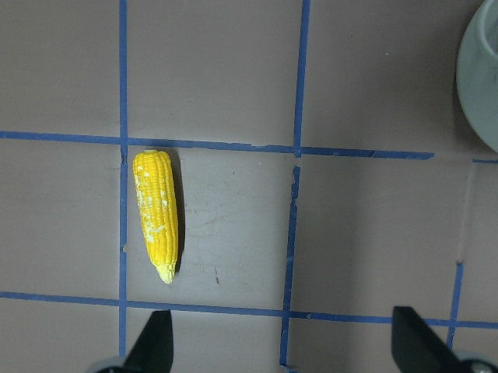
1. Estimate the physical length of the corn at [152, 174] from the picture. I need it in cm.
It measures roughly 18.1 cm.
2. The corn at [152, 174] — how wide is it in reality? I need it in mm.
The corn at [152, 174]: about 45 mm.
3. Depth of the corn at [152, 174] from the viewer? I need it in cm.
Its depth is about 46.0 cm.
